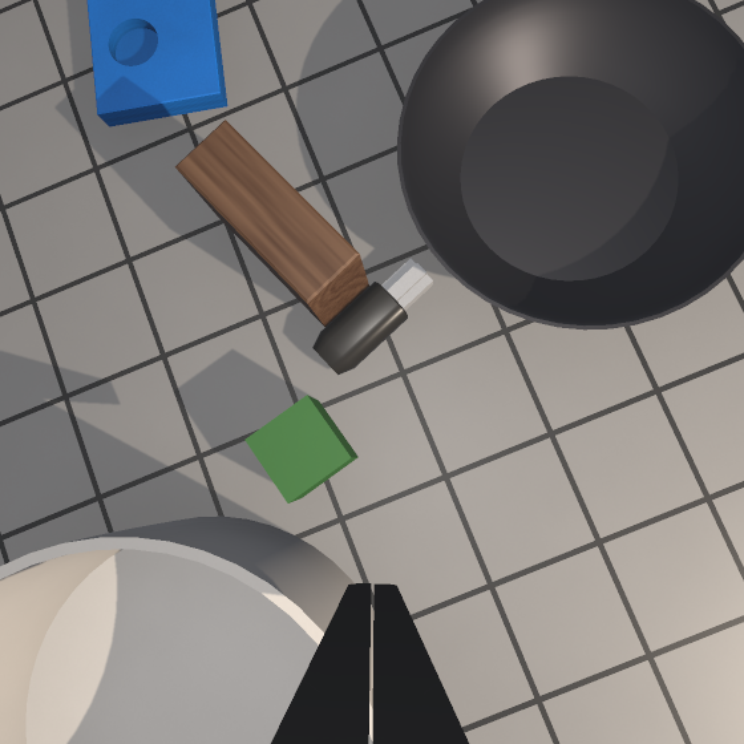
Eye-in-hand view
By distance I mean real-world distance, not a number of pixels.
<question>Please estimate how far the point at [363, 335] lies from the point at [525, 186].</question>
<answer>approx. 8.1 centimeters</answer>
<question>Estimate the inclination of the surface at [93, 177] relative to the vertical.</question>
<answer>approx. 90°</answer>
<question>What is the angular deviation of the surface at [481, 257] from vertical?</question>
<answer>approx. 49°</answer>
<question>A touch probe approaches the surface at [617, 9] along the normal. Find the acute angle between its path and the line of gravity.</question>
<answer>approx. 53°</answer>
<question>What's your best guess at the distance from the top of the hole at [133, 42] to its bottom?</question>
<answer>approx. 0.6 centimeters</answer>
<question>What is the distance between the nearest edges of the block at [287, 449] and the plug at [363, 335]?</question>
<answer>approx. 1.2 centimeters</answer>
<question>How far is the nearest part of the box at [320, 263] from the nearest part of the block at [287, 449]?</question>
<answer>approx. 2.6 centimeters</answer>
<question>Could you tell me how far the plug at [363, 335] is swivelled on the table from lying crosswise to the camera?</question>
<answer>approx. 43°</answer>
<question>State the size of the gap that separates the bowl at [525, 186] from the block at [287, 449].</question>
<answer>approx. 6.1 centimeters</answer>
